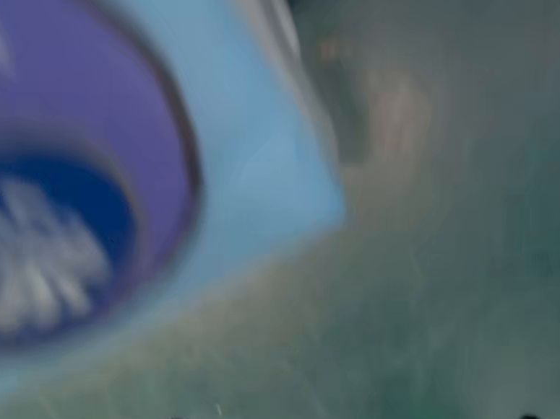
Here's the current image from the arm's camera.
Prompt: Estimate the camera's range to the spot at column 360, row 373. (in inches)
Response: About 6.7 in.

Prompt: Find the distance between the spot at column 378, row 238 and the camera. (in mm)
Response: About 134 mm.

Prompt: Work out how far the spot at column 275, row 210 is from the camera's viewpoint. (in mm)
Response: About 122 mm.

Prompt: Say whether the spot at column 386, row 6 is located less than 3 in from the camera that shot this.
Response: No.

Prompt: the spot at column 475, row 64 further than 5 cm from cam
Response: Yes.

